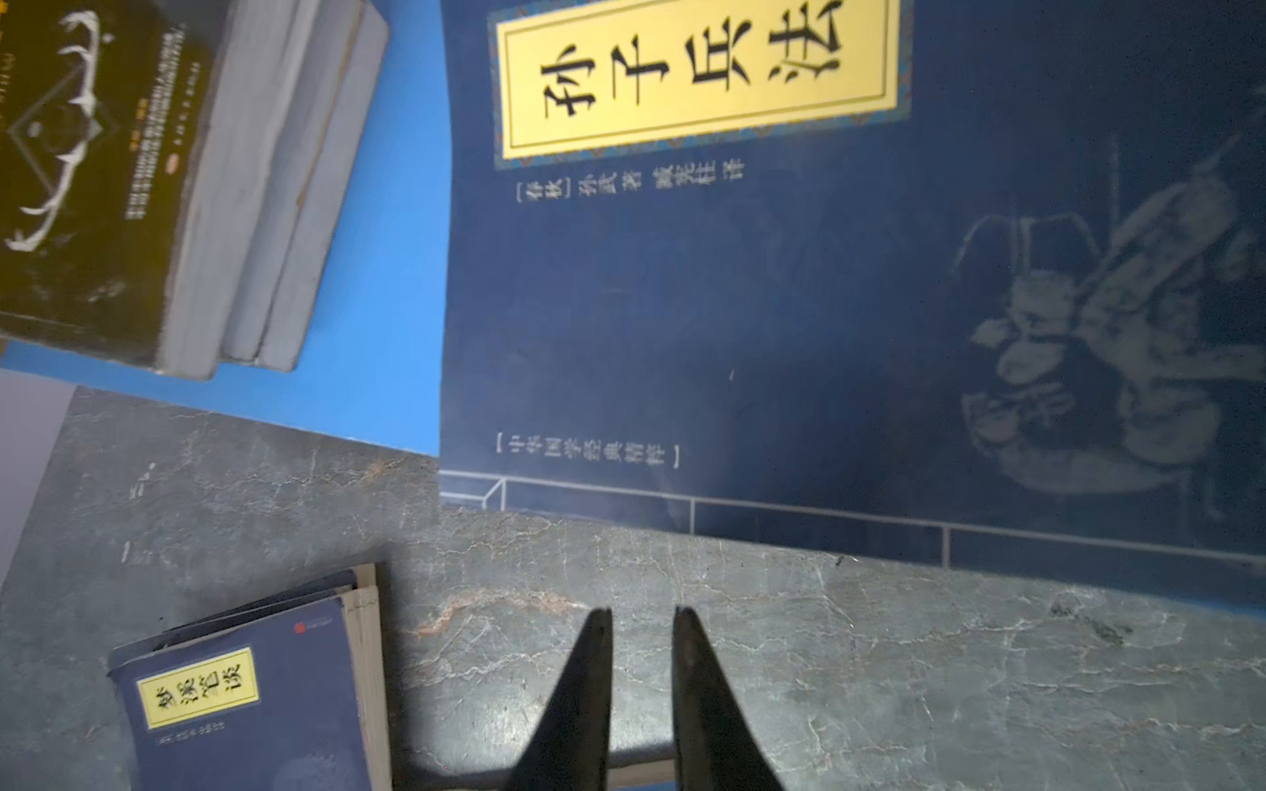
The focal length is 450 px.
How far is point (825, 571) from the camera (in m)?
0.231
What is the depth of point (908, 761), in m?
0.205
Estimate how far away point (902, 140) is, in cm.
8.9
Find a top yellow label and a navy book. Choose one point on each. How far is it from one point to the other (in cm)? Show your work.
Top yellow label: at (617, 72), depth ≈ 10.7 cm
Navy book: at (859, 259), depth ≈ 9.2 cm
Gap across the image ≈ 6.9 cm
Depth gap = 10.7 - 9.2 = 1.5 cm
Distance = √(gap across the image² + depth gap²) = √(6.9² + 1.5²) = 7.1 cm
